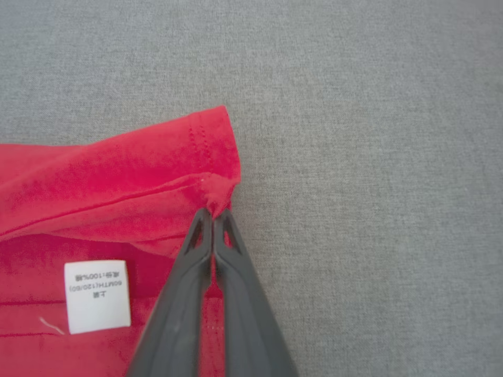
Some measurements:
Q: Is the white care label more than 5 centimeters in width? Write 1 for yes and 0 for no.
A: 0
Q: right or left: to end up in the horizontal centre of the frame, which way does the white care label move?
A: right
